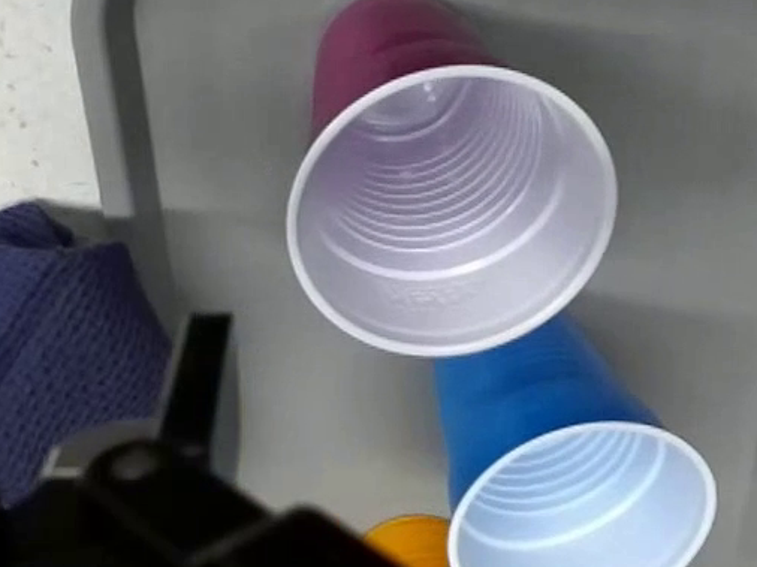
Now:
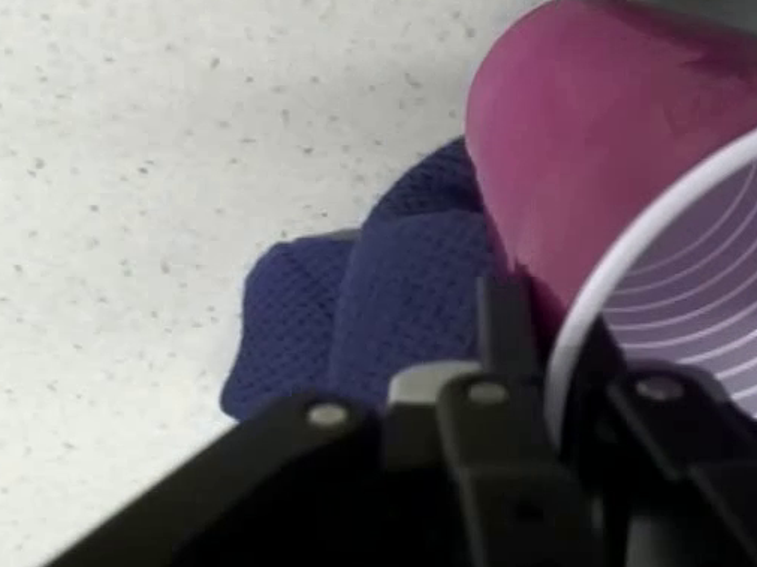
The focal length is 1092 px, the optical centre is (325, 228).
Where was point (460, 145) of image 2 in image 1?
[12, 210]
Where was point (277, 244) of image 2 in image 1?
out of view
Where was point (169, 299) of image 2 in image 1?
out of view
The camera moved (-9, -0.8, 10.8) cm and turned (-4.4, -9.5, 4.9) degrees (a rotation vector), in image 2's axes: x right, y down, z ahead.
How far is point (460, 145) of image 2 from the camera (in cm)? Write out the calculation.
In image 1: (12, 210)
Lens distortion: small
Without the rotation = (12, 210) rotated by (4.4, 9.5, -4.9) degrees = (196, 146)
Shift in x = 196 - 460 = -264 px
Pixels from centre = 196 - 325 = -129 px
Depth = (focal length * move right - pixels from centre * move ahead) / shift = (1092 * (-9) - (-129) * 10.8) / (-264) = (-9828 - (-1393.2)) / (-264) = -8434.8 / (-264) = 31.9 cm
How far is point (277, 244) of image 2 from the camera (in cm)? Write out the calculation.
In image 1: out of view, so can't triangulate
Estimated depth ≈ 35.0 cm
